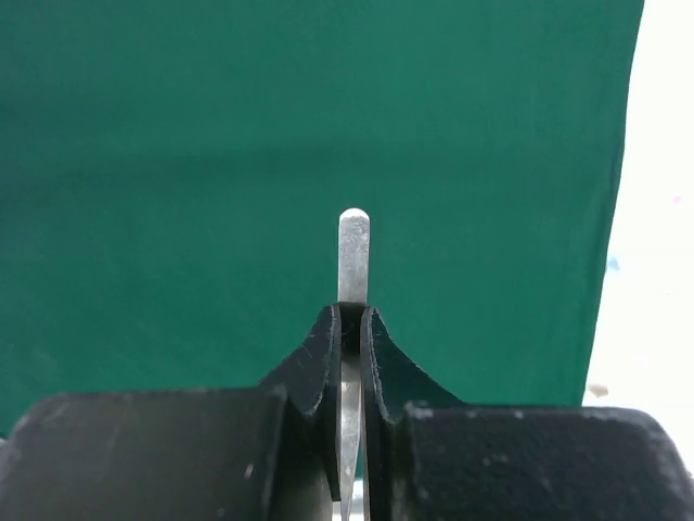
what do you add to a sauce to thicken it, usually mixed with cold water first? Cornstarch
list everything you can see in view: Dark gripper fingers, a slim silver metal piece, a green cloth and a white surface.
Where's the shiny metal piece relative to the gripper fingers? It's between the two gripper fingers, with its rounded end sticking out past their tips.
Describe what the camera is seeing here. A dark two-fingered gripper is holding a thin silver metal strip with a rounded end over a green cloth on a white surface.
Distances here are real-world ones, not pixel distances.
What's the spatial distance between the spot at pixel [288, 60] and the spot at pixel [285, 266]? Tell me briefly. Roughly 0.121 metres.
